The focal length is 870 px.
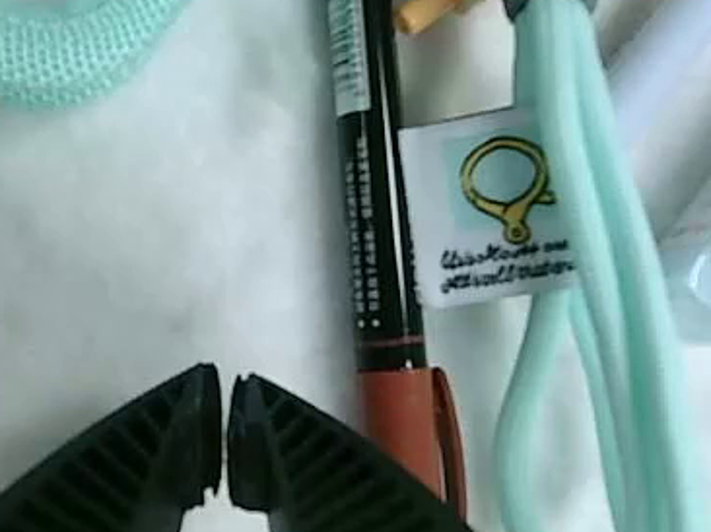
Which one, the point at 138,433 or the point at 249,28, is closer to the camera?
the point at 138,433

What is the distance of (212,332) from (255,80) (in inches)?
1.93

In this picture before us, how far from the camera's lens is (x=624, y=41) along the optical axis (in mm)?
172

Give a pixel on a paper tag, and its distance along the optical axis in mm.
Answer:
[486,214], 153 mm

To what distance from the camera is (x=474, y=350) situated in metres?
0.169

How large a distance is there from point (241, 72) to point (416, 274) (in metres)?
0.052

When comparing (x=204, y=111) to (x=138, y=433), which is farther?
(x=204, y=111)

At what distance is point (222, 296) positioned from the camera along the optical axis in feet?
0.531

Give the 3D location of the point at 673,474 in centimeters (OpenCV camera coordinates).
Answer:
(4.7, 3.1, 13.6)

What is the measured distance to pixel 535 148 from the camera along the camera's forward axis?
151mm

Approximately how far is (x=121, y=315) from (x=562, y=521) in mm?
92

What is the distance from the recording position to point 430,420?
15.6 centimetres

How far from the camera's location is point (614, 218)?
140 mm

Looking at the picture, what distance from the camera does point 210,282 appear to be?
0.162 m

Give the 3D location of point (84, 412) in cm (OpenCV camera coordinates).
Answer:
(-4.9, 2.7, 15.6)

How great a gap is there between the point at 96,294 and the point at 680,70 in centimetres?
11.3

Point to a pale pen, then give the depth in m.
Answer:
[690, 10], 0.162 m

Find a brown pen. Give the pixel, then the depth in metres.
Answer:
(370, 146), 0.157 metres

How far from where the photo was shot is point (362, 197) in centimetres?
15.8
